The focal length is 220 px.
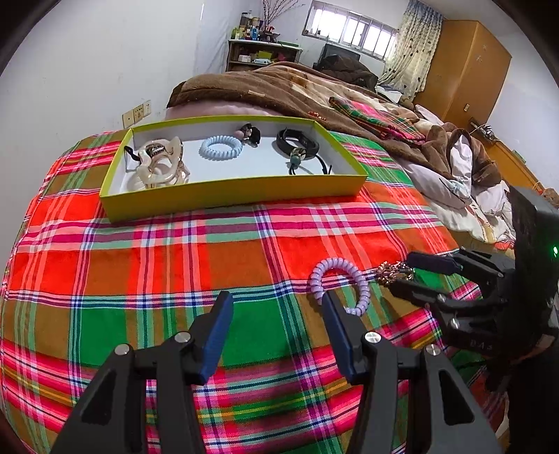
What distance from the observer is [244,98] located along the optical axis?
399 mm

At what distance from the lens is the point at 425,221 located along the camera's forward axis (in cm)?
25.4

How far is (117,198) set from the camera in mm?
139

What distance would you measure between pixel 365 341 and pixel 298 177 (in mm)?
154

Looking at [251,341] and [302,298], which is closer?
[251,341]

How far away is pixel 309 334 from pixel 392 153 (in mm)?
551

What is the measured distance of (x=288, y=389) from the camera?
0.365ft

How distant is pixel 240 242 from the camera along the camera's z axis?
0.563 feet

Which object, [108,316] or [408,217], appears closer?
[108,316]

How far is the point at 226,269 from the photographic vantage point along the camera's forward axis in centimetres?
15.5

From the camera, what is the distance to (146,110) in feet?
2.981

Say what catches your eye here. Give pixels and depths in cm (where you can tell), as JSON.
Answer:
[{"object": "black band", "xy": [296, 145]}, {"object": "purple spiral hair tie", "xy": [362, 285]}, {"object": "brown blanket", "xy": [280, 87], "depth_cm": 53.0}, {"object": "gold chain bracelet", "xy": [394, 272]}, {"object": "yellow-green box", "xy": [230, 195], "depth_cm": 18.3}, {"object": "light blue spiral tie", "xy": [222, 147]}]

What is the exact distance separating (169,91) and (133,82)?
1.276 ft

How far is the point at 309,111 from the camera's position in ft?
1.717

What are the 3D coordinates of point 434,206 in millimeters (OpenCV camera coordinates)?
(479, -103, 522)

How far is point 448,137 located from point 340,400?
42.60 inches

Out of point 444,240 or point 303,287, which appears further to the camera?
point 444,240

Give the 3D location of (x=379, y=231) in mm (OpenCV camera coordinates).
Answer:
(111, -10, 216)
